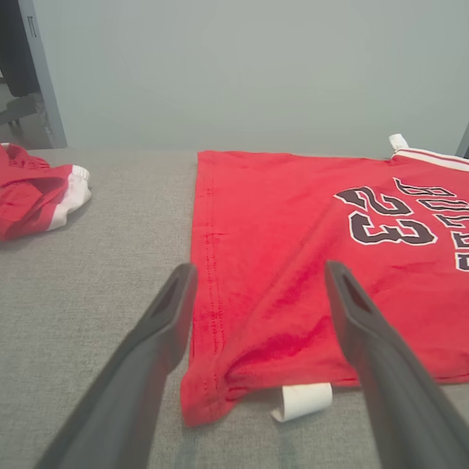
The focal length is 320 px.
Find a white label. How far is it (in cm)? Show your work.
Pixel: (301, 401)
Opposite edges: (281, 404), (332, 400)
Size in the image = √((332 - 281)² + (404 - 400)²) = 51 px
Physical size ≈ 2.6 cm
Depth = focal length × physical size / size in the image = 320 × 2.6 / 51 = 16.3 cm
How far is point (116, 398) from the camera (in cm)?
6.1
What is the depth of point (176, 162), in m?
0.396
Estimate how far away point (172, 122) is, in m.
0.698
